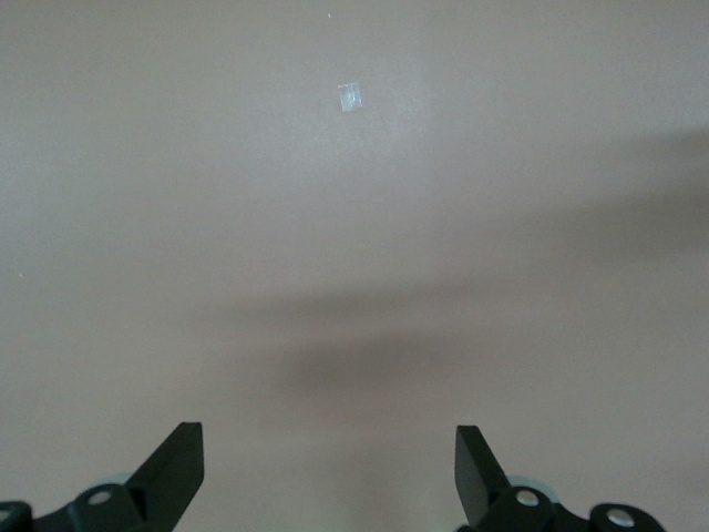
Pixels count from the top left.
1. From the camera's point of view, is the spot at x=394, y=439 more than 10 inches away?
Yes
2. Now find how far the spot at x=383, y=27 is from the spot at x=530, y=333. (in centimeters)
About 41.8 centimeters
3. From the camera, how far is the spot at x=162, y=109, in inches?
About 20.0 inches
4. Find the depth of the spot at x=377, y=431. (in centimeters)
About 58.4 centimeters
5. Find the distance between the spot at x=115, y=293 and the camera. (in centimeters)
About 54.7 centimeters
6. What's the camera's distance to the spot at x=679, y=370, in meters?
About 0.572 meters
